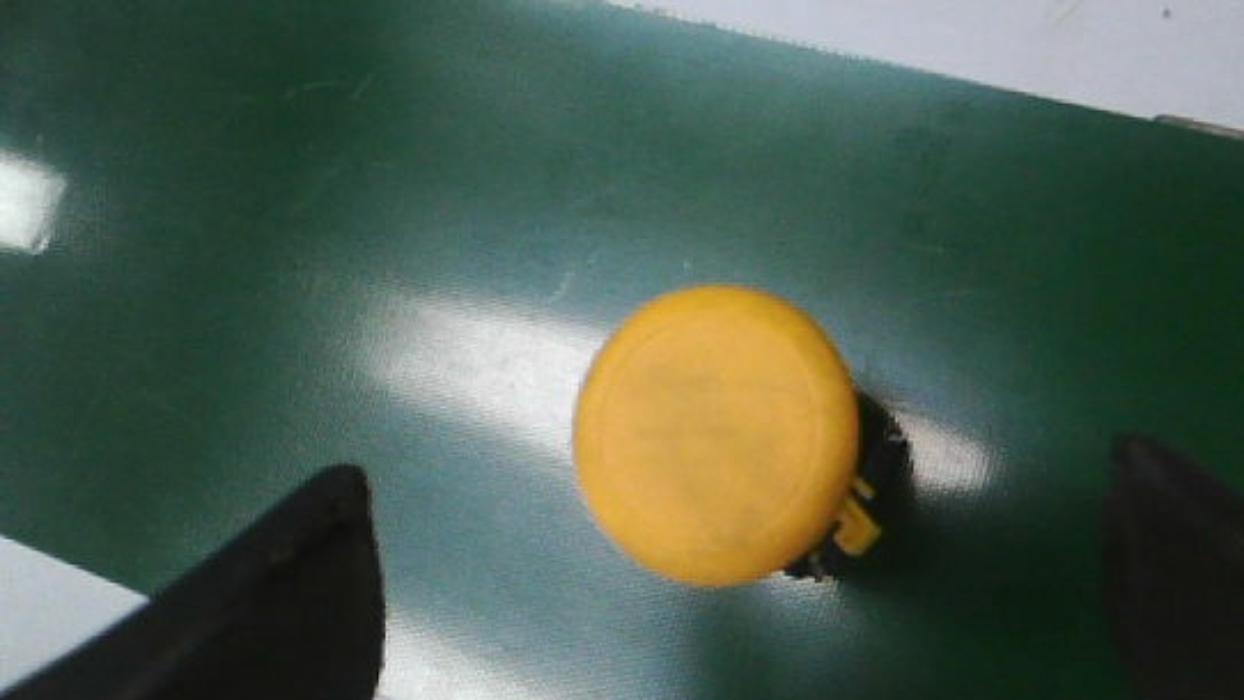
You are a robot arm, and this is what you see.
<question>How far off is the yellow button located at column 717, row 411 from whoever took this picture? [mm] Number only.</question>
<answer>146</answer>
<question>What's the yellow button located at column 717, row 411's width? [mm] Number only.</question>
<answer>37</answer>
